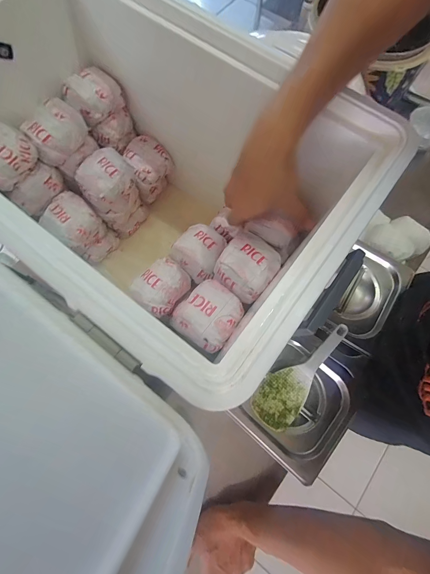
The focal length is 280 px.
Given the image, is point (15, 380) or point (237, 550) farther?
point (15, 380)

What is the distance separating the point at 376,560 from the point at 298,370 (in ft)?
0.676

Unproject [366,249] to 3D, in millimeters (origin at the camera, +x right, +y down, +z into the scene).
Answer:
(265, -66, 484)

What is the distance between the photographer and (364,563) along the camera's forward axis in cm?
28.6

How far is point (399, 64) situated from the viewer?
1.607 feet

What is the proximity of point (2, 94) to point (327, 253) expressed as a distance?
51.1cm

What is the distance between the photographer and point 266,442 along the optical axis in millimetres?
389

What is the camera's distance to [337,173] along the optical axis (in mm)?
311

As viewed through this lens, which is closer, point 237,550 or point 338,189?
point 338,189

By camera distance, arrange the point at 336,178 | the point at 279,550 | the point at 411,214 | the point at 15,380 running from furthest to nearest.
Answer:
the point at 15,380 > the point at 411,214 > the point at 279,550 > the point at 336,178

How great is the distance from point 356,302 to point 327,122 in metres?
0.286

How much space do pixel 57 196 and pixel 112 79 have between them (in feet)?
0.648

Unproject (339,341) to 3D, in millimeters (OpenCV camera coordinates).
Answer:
(195, 85, 435)

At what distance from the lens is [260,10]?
1.722 m

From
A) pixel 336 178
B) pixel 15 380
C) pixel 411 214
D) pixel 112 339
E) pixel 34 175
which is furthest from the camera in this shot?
pixel 15 380

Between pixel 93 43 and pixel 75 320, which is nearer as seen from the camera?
pixel 75 320

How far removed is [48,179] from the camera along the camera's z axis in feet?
1.346

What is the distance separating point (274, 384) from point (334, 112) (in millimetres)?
350

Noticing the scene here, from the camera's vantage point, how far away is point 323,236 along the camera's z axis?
0.254 meters

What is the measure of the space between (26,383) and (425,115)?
1.152 metres

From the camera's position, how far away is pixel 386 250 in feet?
1.661

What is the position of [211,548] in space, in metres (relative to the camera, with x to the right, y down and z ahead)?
(-0.005, 0.380, 0.404)

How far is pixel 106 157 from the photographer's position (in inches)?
16.60
